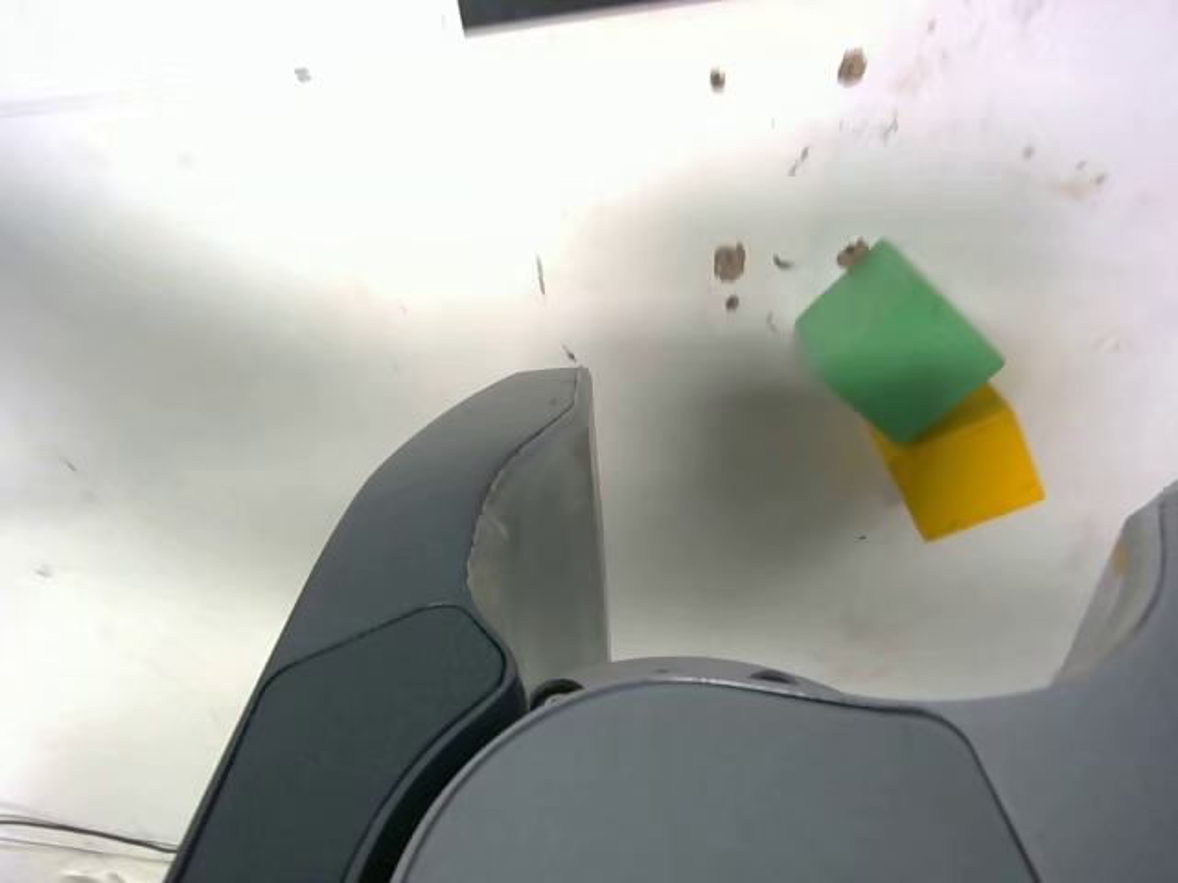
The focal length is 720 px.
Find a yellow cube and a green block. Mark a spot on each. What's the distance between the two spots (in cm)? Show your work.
Yellow cube: at (963, 473), depth ≈ 24.3 cm
Green block: at (889, 344), depth ≈ 20.9 cm
Gap across the image ≈ 5.6 cm
Depth gap = 24.3 - 20.9 = 3.4 cm
Distance = sqrt(gap across the image^2 + depth gap^2) = sqrt(5.6^2 + 3.4^2) = 6.6 cm
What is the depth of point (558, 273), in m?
0.247
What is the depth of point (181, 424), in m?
0.295
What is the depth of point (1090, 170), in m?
0.216
